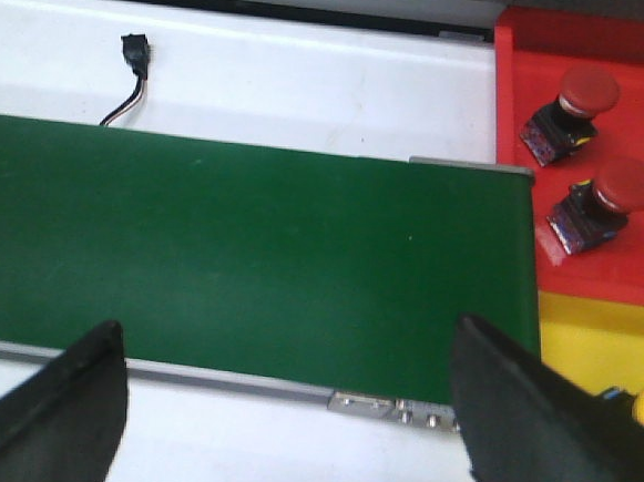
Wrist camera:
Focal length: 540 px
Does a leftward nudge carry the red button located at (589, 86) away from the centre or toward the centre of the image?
toward the centre
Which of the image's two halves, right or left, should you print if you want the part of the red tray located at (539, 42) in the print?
right
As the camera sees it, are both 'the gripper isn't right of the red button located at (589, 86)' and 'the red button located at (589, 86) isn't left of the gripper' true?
yes
